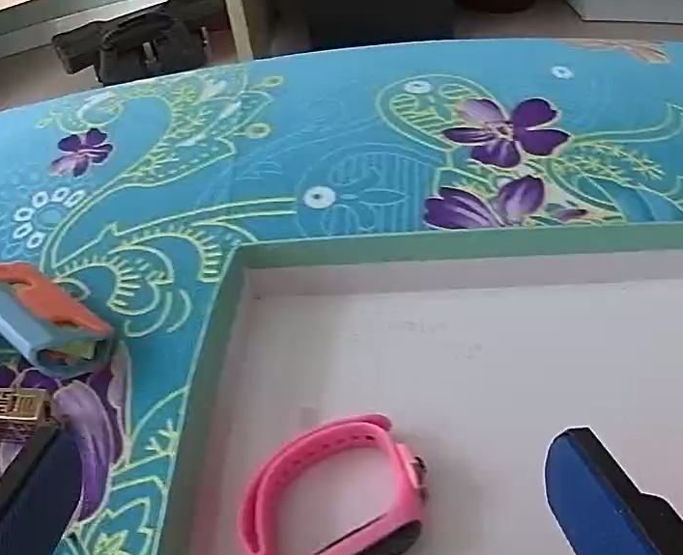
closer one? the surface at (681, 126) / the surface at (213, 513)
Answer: surface at (213, 513)
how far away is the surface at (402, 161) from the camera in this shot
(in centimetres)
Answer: 29.6
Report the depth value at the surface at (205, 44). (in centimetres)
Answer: 127.8
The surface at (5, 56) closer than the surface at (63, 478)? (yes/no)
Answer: No
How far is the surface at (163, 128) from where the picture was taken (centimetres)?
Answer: 33.5
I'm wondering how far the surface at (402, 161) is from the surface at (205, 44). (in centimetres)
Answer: 114.7
